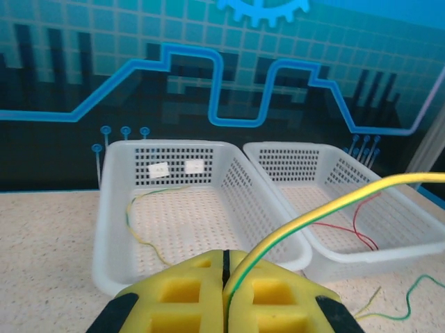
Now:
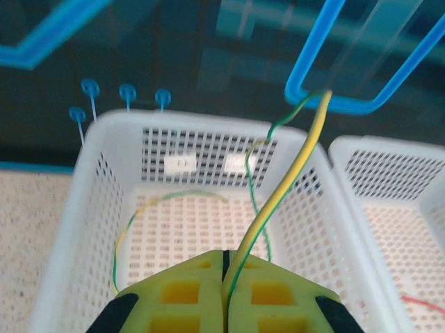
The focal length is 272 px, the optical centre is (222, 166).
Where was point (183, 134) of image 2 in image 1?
[158, 150]
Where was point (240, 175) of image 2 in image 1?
[196, 174]
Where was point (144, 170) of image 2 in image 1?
[137, 177]
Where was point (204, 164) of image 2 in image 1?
[173, 169]
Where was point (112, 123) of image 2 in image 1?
[119, 145]
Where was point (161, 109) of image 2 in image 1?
[144, 139]
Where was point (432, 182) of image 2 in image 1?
[317, 165]
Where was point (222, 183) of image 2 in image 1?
[186, 181]
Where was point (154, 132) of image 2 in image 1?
[141, 150]
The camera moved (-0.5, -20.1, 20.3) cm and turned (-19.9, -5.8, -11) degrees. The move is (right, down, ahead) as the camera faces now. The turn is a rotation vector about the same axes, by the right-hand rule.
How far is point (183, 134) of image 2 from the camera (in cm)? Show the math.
Match in image 1: (158, 150)
Lens distortion: small
Corrected for the turn = (158, 150) rotated by (19.9, 5.8, 11) degrees = (196, 40)
Shift in y = 40 - 134 = -94 px
Pixels from centre = 40 - 166 = -126 px
Depth = (focal length * move down - pixels from centre * move ahead) / shift = (272 * (-20.1) - (-126) * 20.3) / (-94) = (-5467.2 - (-2557.8)) / (-94) = -2909.4 / (-94) = 31.0 cm
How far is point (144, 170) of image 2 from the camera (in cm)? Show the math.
Match in image 1: (137, 177)
Lens distortion: small
Corrected for the turn = (137, 177) rotated by (19.9, 5.8, 11) degrees = (171, 67)
Shift in y = 67 - 170 = -103 px
Pixels from centre = 67 - 166 = -99 px
Depth = (focal length * move down - pixels from centre * move ahead) / shift = (272 * (-20.1) - (-99) * 20.3) / (-103) = (-5467.2 - (-2009.7)) / (-103) = -3457.5 / (-103) = 33.6 cm
